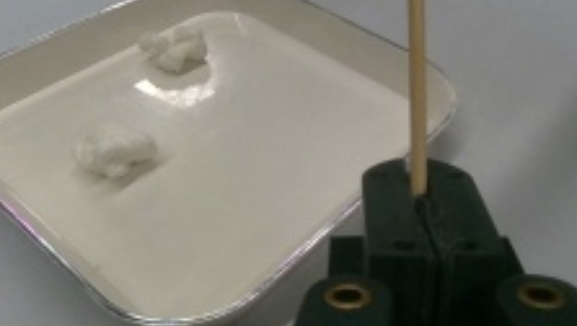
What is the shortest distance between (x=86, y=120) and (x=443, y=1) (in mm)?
189

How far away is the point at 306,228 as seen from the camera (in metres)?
0.189

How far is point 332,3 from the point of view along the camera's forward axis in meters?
0.296

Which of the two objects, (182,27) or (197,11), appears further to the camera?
(197,11)

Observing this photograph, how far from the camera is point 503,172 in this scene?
0.680 ft

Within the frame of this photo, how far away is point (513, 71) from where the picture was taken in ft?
0.830

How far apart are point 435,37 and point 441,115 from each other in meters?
0.076

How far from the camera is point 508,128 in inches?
8.87

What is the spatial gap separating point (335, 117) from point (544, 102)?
0.309 ft

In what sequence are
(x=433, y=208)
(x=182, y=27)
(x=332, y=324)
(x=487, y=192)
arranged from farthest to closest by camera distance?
(x=182, y=27)
(x=487, y=192)
(x=433, y=208)
(x=332, y=324)

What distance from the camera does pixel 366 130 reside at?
222 mm

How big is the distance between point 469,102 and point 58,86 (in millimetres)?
173

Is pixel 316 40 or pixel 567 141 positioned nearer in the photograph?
pixel 567 141

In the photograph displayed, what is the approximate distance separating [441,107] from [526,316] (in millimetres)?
162

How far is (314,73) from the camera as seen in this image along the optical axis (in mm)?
249

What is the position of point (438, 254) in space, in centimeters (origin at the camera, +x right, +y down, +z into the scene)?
(2.2, 1.3, 7.8)

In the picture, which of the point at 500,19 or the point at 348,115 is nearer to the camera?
the point at 348,115

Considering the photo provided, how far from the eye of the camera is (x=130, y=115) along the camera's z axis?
23.1 centimetres

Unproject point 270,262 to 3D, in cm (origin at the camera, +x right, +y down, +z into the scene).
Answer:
(-0.5, 3.2, 18.1)

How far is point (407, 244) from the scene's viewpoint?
8.0 cm

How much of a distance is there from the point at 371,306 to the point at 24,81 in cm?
20.9

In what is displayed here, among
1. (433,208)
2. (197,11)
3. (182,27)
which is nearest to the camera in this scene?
(433,208)

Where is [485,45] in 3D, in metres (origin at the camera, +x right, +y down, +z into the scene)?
(0.097, -0.058, 0.268)
